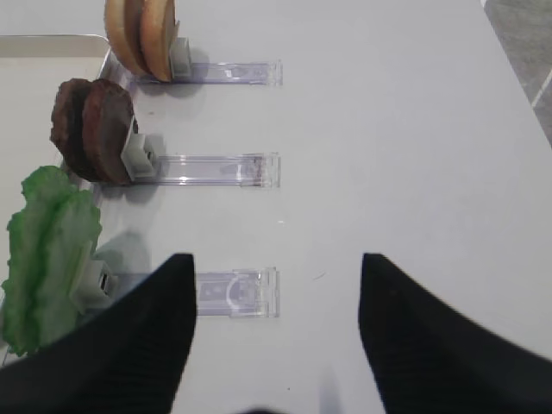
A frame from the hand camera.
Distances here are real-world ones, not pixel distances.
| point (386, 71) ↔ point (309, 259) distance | 268 millimetres |
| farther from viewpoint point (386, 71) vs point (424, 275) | Point (386, 71) |
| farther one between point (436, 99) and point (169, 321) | Point (436, 99) |
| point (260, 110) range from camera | 464 millimetres |
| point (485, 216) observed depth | 381 millimetres |
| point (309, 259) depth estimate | 358 millimetres |
